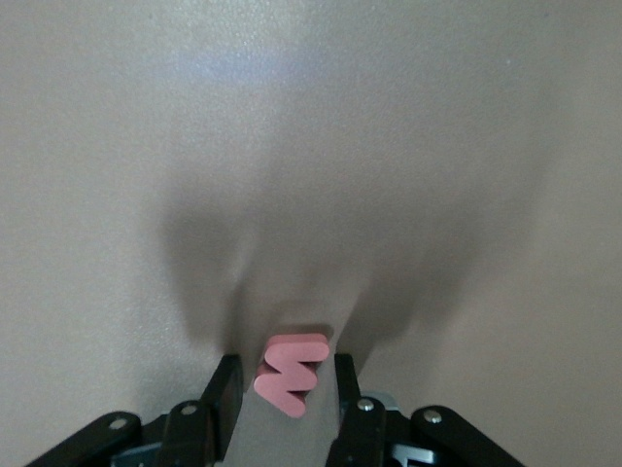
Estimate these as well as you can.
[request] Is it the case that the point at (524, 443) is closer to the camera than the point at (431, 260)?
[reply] No.
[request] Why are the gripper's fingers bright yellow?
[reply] They aren't yellow; the gripper's fingers are black.
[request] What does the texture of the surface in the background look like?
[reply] It looks plain and finely speckled, with a slight sheen.
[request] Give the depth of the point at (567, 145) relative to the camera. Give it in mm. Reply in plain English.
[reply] About 143 millimetres from the camera.
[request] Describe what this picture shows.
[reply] A small pink zigzag-shaped piece, like a letter, sits between two black gripper fingers on a plain greyish surface with soft shadows.
